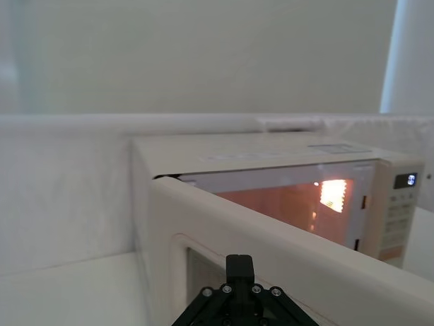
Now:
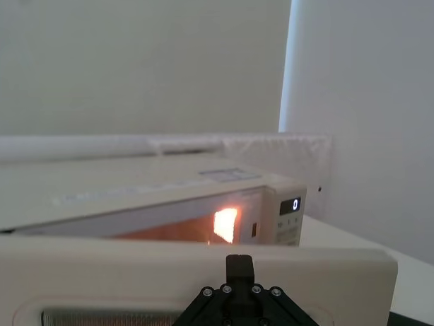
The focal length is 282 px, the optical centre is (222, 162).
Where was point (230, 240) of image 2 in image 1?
[339, 210]
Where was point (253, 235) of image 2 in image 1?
[362, 208]
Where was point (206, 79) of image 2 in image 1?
[306, 59]
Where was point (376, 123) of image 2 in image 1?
out of view
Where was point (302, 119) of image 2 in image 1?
[410, 98]
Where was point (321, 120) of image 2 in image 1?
out of view
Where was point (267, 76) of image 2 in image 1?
[371, 52]
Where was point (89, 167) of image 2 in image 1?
[210, 139]
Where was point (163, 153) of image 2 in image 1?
[268, 130]
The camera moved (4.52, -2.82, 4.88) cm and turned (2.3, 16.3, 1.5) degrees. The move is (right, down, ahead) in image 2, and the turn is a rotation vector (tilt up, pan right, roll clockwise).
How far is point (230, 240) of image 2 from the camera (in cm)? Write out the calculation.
In image 1: (339, 210)
Lens distortion: small
Without the rotation = (339, 210) rotated by (-2.3, -16.3, -1.5) degrees = (255, 216)
Shift in x = 255 − 230 = 25 px
Pixels from centre = 255 − 222 = 33 px
Depth = (focal length × move right − pixels from centre × move ahead) / shift = (282 × 4.52 − 33 × 4.88) / 25 = (1274.64 − 161.04) / 25 = 1113.6 / 25 = 44.5 cm
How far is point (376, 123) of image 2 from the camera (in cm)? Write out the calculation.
In image 1: out of view, so can't triangulate
Depth ≈ 95.1 cm
